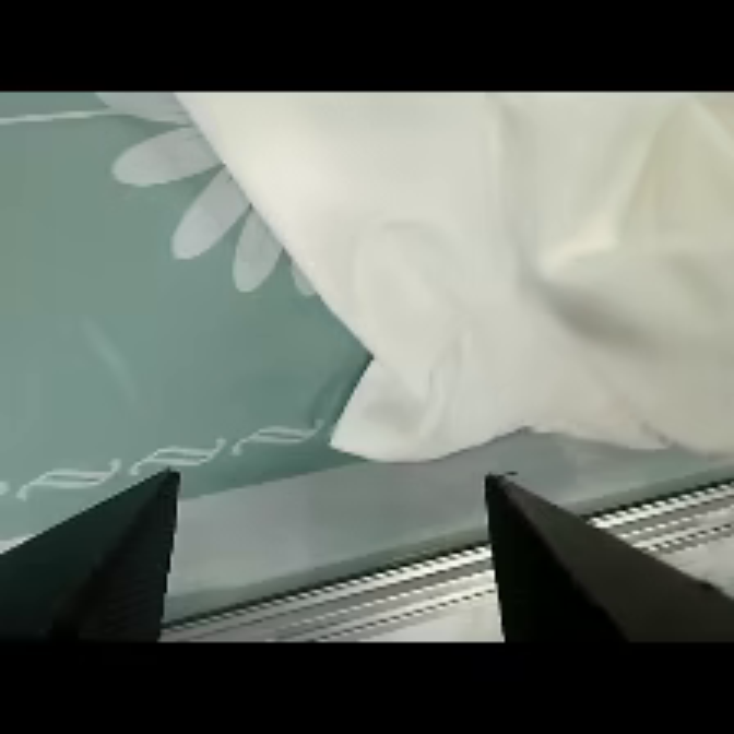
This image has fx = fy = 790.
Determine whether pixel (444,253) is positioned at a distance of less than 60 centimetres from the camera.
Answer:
yes
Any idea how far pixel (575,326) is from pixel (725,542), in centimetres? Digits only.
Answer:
17.3
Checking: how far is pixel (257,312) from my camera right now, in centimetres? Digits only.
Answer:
25.4
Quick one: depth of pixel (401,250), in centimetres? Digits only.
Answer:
26.0
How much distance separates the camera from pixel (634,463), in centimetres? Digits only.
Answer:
35.0
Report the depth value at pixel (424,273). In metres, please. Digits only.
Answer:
0.266
